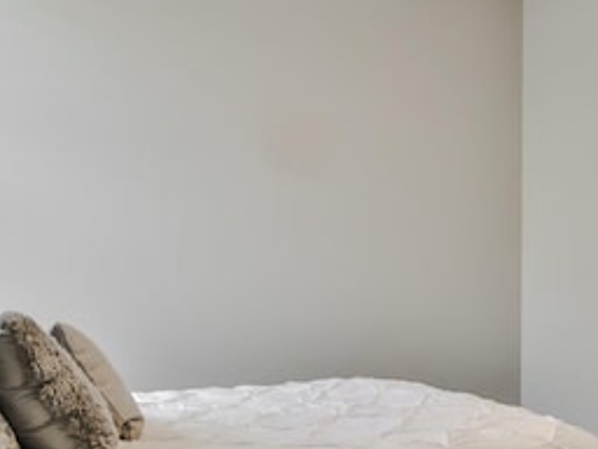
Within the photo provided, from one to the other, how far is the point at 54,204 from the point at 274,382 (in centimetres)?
123

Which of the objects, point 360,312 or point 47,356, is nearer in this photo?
point 47,356

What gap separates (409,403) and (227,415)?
542 millimetres

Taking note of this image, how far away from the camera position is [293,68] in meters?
3.84

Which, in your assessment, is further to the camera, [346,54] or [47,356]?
[346,54]

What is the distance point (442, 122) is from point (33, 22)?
78.4 inches

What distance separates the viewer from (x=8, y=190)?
334cm

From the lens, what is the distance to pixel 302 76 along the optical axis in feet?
12.6

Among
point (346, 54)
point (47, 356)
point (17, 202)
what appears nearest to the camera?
point (47, 356)

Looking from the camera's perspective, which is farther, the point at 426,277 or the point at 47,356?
the point at 426,277

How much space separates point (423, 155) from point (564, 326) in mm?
1218

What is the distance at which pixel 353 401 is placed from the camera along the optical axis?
7.93ft

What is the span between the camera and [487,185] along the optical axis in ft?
14.0

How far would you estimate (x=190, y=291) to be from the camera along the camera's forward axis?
357 centimetres

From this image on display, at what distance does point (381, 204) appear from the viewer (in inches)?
157

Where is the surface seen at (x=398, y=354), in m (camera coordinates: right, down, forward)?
(0.53, 0.69, 3.97)

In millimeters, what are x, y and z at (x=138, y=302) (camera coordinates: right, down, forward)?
(-659, 346, 3479)

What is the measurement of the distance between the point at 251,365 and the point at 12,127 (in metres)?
1.40

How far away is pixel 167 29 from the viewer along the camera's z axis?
11.8 feet

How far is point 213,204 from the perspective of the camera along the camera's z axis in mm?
3637

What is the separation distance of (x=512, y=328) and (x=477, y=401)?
2.13 metres

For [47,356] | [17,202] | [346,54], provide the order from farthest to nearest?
[346,54], [17,202], [47,356]

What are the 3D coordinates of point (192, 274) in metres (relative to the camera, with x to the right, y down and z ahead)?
(-0.45, 0.23, 3.58)
